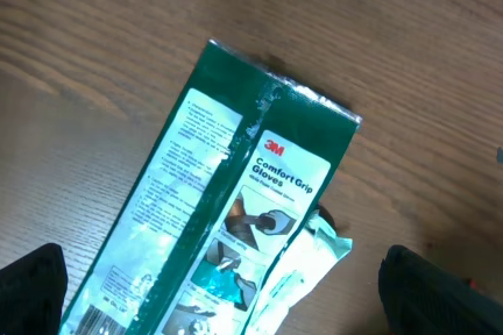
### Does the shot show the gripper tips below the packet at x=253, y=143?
yes

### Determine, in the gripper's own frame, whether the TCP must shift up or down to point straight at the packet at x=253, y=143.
down

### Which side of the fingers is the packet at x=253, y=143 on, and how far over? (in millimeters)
26 mm right

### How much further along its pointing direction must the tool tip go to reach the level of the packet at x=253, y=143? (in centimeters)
19.4 cm

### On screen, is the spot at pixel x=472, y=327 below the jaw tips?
yes

